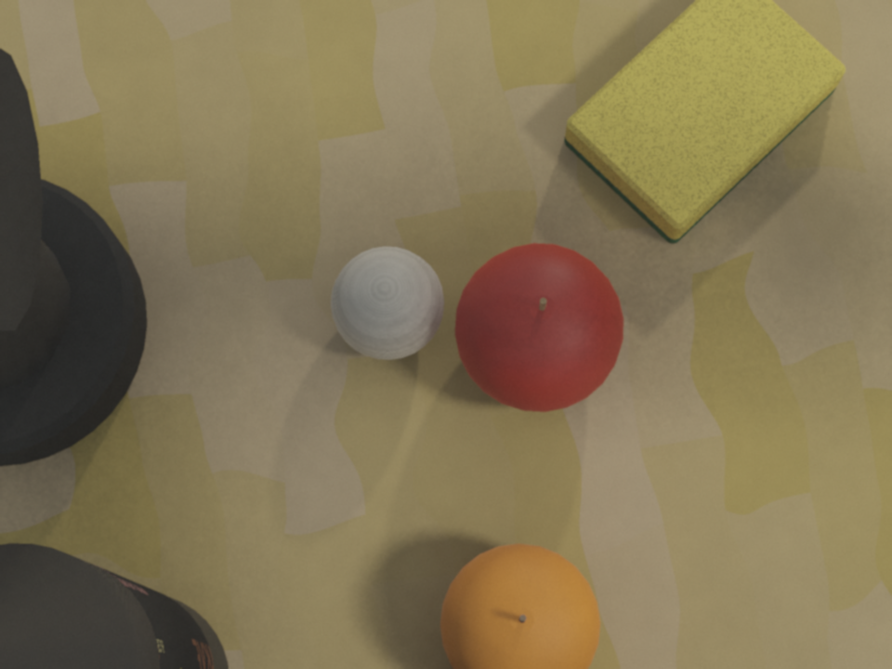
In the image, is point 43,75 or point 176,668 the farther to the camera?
point 43,75

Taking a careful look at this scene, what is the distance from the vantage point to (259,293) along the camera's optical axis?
69.1 centimetres

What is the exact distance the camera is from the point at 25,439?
643mm

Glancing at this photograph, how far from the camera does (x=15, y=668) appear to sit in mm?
421

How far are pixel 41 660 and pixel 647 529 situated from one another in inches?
11.96

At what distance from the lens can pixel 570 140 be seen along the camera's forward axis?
0.69 m

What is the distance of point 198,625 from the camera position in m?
0.61

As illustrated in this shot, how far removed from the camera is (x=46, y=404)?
0.65 m

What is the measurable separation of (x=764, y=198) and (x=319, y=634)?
0.890ft

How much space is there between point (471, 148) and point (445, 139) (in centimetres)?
1.2

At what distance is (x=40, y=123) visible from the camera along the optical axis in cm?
71.2

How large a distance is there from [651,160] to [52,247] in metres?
0.26

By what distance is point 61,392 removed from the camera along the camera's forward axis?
0.65 metres

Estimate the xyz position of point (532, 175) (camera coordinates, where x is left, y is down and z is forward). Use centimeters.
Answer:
(-3.9, -7.1, 70.2)

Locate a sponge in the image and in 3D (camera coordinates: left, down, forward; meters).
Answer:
(701,109), at (-0.111, -0.098, 0.682)

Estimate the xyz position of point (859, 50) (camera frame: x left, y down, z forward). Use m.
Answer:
(-0.188, -0.129, 0.714)

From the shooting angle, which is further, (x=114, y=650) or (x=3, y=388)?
(x=3, y=388)

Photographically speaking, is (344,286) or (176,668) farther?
(344,286)
